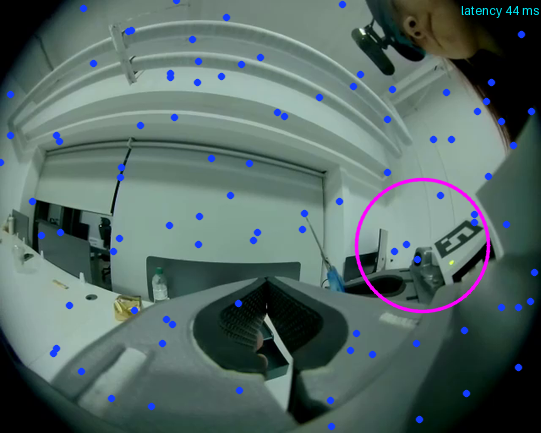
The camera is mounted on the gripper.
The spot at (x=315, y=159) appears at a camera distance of one thousand forty-eight millimetres.
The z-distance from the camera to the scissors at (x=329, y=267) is one hundred fifty-seven millimetres.
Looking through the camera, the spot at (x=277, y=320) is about eighty millimetres away.
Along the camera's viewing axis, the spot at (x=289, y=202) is one thousand seventy-two millimetres out.
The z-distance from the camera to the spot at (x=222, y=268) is five hundred seventy-six millimetres.
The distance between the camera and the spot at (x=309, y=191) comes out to one thousand one hundred sixty-nine millimetres.
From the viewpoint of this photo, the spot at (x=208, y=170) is eight hundred eighty-two millimetres away.
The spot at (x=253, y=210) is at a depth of nine hundred fifty-six millimetres.
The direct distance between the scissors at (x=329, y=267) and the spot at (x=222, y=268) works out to five hundred fifty-three millimetres.
